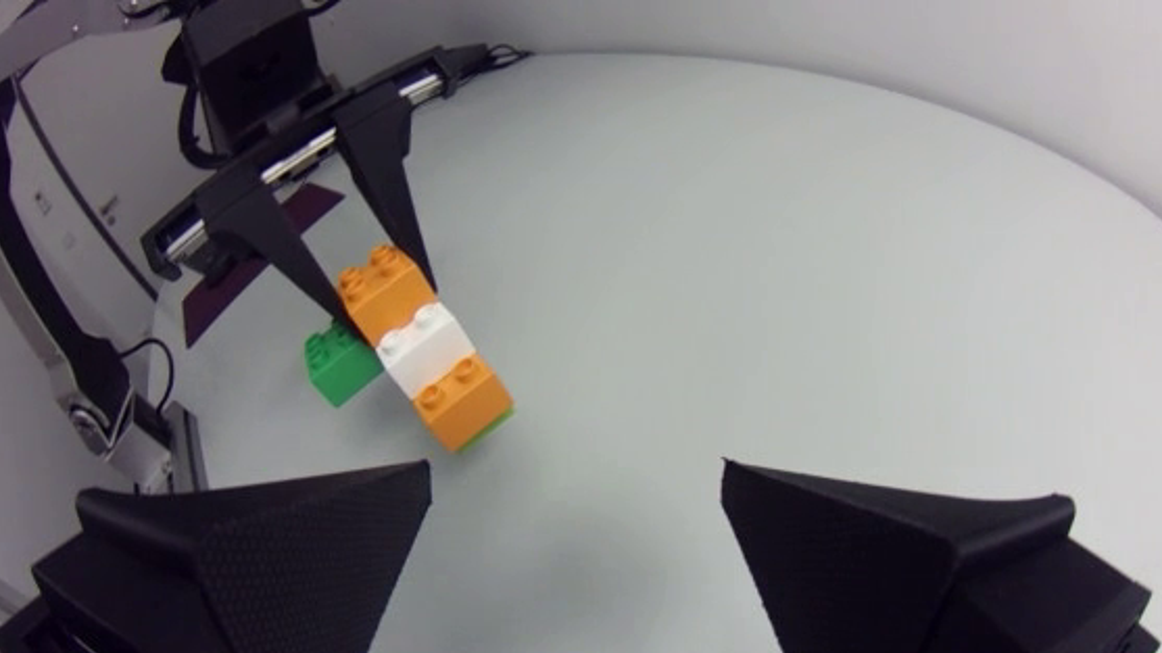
**Question:** How far should the jaws open to grab the small orange brick at (464, 399)?
**Answer:** 0.030 m

**Question:** What distance is there between the small orange brick at (464, 399) and the white brick at (422, 347)?
**Answer:** 0.024 m

